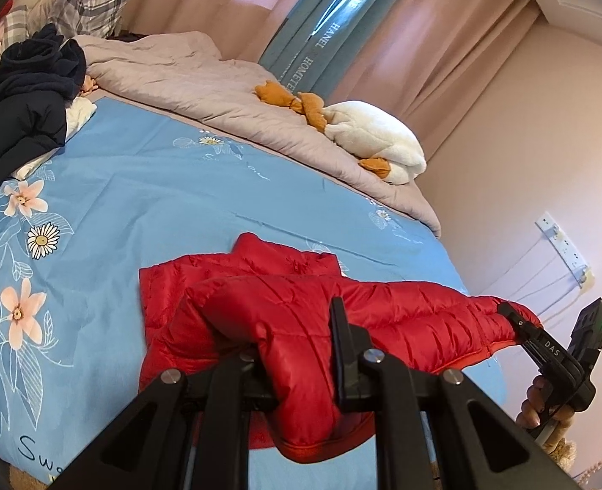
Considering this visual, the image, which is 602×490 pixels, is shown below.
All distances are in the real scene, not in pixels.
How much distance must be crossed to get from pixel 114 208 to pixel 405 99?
62.60 inches

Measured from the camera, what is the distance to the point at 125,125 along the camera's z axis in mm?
460

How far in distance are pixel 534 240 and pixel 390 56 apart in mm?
1243

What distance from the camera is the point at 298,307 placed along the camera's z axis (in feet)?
0.339

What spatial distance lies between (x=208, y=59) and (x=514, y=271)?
1779 millimetres

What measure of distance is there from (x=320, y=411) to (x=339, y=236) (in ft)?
1.785

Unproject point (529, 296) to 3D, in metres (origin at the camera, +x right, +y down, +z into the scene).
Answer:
(1.020, 0.241, 0.814)

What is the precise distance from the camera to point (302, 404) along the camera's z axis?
7.0cm

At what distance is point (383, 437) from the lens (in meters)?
0.047

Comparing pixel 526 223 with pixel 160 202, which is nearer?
pixel 160 202

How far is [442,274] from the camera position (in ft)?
2.548

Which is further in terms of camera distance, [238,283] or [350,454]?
[350,454]

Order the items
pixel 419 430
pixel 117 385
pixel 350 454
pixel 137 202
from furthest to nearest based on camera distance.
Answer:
pixel 137 202 > pixel 350 454 > pixel 117 385 > pixel 419 430

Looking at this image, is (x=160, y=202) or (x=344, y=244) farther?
(x=344, y=244)

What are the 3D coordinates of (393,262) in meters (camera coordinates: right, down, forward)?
(0.243, 0.047, 0.657)

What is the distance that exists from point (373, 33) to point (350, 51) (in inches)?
7.02

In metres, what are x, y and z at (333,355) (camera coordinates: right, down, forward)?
(0.011, 0.039, 0.085)

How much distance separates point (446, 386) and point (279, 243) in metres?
0.393

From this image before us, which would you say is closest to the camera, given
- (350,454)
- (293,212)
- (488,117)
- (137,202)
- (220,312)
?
(220,312)

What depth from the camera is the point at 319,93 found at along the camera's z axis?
130.4 cm

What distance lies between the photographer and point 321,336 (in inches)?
3.59

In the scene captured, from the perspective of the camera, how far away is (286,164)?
72.1 cm

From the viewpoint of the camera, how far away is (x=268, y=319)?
0.090m
